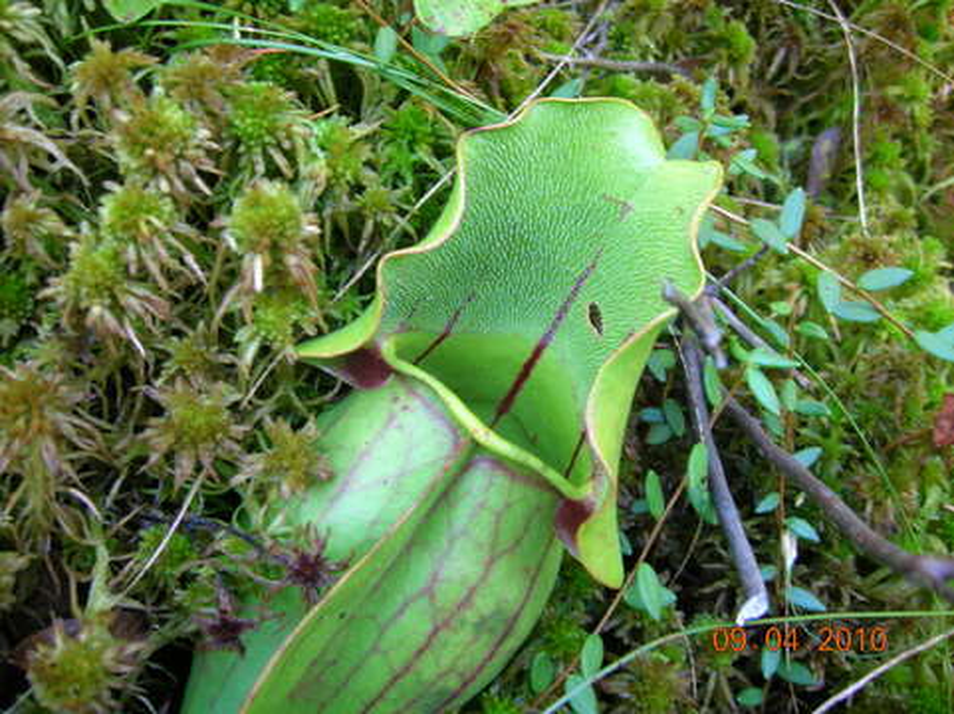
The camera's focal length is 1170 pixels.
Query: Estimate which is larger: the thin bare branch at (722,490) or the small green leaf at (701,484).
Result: the thin bare branch
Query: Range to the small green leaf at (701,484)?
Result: 7.1 in
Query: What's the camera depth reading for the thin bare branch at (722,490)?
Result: 7.2 in
